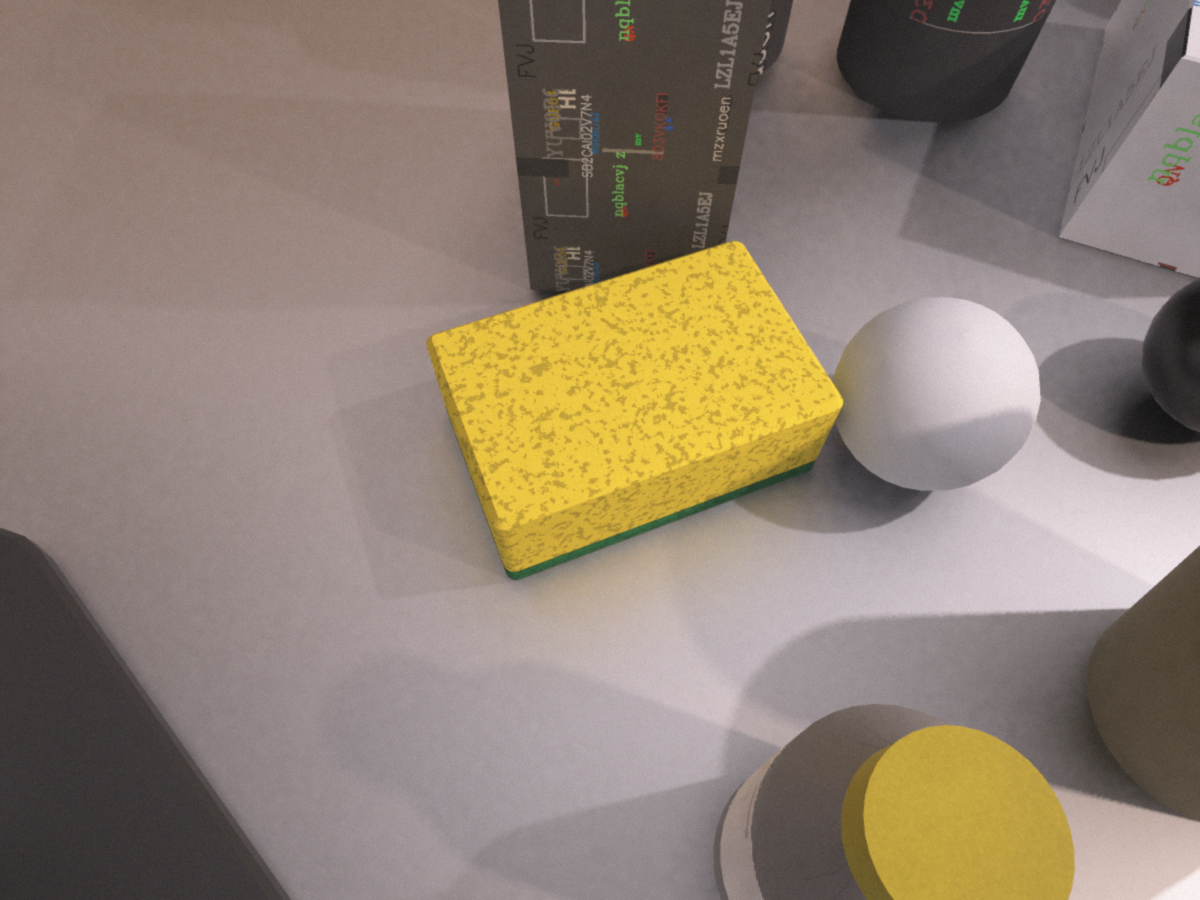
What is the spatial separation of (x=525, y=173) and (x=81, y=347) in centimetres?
16.8

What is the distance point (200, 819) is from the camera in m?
0.205

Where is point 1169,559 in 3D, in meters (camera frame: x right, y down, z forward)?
(0.172, 0.033, 0.249)

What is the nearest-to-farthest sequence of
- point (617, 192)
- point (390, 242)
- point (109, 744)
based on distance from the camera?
1. point (109, 744)
2. point (617, 192)
3. point (390, 242)

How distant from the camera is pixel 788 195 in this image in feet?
1.056

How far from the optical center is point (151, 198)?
32.1cm

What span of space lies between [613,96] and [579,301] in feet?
0.187

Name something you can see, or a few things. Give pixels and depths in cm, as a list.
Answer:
- sponge (631, 404): 22.8 cm

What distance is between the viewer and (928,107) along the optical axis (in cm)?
33.6

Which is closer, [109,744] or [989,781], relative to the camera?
[989,781]

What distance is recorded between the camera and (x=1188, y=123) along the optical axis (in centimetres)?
25.9

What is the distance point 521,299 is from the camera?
0.297 meters

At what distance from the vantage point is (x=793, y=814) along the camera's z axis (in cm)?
14.3

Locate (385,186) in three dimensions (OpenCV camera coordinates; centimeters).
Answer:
(-8.4, -10.3, 32.4)

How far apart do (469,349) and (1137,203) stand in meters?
0.237

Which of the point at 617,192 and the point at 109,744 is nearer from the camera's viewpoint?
the point at 109,744

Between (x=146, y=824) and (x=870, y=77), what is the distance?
0.359 m

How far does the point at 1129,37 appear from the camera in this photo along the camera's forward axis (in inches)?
12.56
